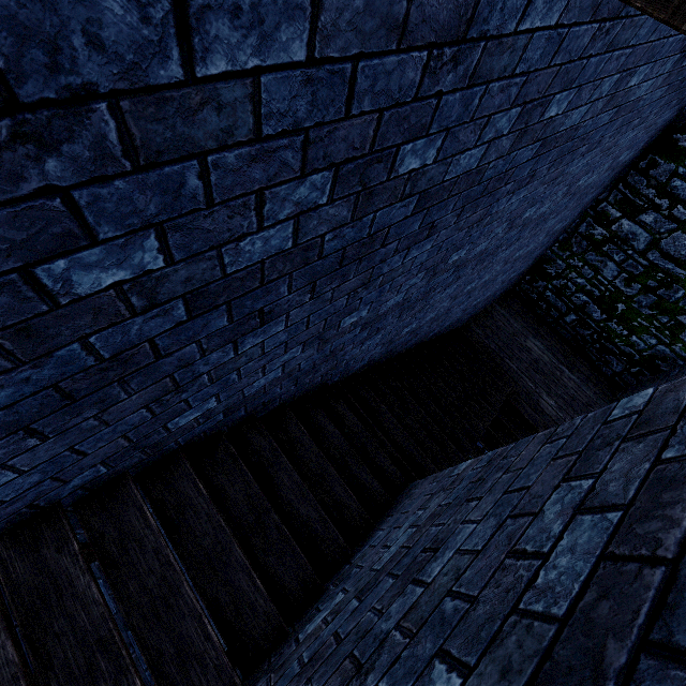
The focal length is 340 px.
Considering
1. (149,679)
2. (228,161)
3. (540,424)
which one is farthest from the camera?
(540,424)

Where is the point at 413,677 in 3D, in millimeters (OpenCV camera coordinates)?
(200, 953, 976)

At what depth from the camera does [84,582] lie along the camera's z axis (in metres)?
1.89

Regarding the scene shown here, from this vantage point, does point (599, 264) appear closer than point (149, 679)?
No

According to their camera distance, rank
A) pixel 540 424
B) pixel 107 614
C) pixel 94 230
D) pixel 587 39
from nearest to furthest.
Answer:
pixel 94 230
pixel 107 614
pixel 587 39
pixel 540 424

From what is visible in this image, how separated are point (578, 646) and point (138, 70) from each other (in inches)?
60.8

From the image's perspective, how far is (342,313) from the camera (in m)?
2.78

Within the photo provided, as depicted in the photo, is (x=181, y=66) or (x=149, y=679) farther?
(x=149, y=679)

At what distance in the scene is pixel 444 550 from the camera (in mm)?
1584

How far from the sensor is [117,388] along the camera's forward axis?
1608 mm

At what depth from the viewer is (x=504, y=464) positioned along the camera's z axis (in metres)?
2.01

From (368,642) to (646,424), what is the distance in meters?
1.34

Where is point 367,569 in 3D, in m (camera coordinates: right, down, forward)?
(0.16, 1.47, 2.23)

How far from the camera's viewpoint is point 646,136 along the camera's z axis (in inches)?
227

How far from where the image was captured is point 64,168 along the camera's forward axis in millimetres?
827

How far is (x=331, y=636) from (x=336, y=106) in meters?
2.33

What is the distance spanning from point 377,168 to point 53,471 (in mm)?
2246

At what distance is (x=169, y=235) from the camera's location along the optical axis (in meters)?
1.16

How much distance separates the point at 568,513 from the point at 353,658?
992mm

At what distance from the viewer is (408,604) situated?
1.38 metres

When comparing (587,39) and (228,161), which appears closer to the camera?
(228,161)

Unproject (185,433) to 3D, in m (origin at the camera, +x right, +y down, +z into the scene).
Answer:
(-1.17, 0.67, 2.55)

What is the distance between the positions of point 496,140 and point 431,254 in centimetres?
104
